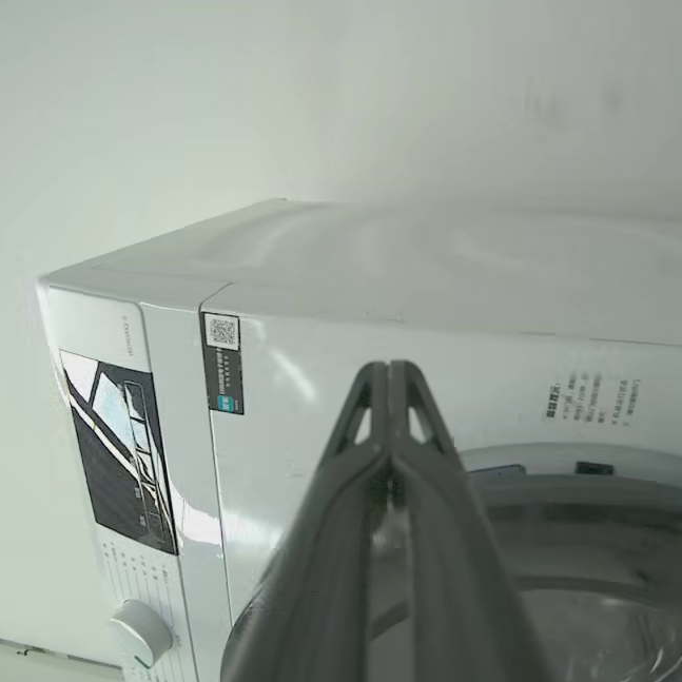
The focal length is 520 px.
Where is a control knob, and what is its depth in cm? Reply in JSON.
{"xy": [139, 634], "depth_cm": 42.4}
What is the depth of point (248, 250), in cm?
47.5
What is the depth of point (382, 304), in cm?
32.6
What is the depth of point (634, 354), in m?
0.276
